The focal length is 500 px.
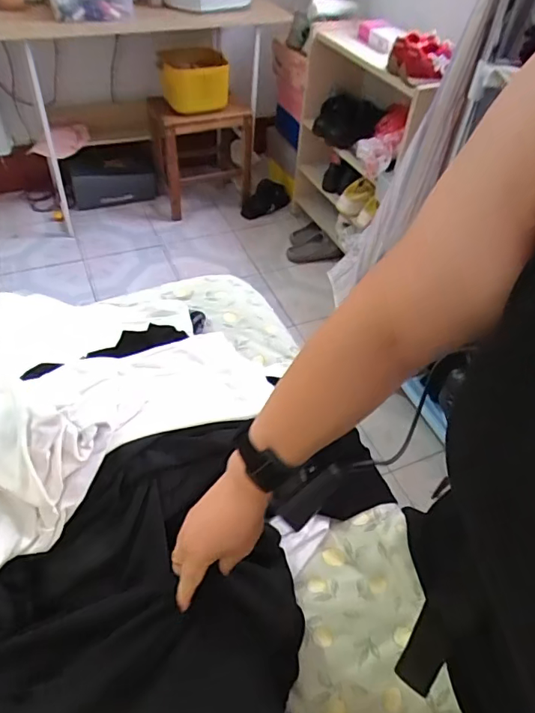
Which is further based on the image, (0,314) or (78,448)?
(0,314)

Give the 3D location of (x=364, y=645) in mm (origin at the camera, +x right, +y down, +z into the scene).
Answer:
(110, 329, 565)

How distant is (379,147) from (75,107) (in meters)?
1.271

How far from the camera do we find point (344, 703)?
20.78 inches

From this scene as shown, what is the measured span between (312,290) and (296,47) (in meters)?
1.098

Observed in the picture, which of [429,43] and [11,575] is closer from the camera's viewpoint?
[11,575]

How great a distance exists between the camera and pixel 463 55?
0.942m

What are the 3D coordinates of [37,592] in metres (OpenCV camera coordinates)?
(-0.249, 0.256, 0.539)

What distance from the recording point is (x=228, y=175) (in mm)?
2066

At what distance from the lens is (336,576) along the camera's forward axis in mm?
627

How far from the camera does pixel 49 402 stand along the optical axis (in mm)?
611

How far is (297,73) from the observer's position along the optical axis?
2.207 meters

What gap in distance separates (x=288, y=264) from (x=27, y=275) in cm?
96.7

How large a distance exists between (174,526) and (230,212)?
5.707 feet

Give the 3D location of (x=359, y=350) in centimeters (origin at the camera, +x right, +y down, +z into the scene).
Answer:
(7.4, -0.5, 39.9)

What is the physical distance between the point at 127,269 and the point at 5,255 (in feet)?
1.408

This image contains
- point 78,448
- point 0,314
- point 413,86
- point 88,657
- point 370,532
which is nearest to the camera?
point 88,657

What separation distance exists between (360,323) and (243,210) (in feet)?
5.822

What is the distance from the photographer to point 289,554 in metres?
0.631

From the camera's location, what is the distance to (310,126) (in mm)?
1826

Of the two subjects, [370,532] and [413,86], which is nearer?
[370,532]

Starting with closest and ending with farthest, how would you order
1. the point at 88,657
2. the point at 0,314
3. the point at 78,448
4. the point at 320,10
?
the point at 88,657, the point at 78,448, the point at 0,314, the point at 320,10

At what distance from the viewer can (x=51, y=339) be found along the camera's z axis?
807 mm
